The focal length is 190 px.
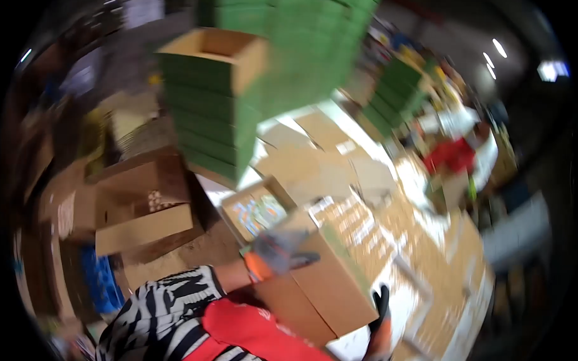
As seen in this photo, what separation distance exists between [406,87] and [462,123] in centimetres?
59.5

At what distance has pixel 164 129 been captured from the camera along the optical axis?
829 mm

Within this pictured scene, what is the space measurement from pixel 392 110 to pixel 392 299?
3.259ft

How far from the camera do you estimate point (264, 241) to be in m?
0.331

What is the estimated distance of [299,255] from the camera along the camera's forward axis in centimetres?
32.8

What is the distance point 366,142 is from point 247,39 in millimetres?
938

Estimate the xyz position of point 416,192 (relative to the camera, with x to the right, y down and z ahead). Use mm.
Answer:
(804, 82, 1031)

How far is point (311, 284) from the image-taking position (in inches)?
13.50

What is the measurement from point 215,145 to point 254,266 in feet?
1.357

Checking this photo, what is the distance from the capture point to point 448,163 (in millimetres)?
967

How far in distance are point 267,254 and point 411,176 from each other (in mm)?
1164

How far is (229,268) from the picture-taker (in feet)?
1.051

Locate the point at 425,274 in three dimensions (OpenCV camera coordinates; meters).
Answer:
(0.658, 0.460, 0.686)

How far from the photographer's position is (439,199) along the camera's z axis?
1.021 meters

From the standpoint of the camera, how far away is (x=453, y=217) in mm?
940

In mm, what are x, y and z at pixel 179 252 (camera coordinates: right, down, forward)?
(-818, 542, 1210)

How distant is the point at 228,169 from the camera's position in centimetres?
66.0

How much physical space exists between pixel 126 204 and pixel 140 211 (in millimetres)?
193
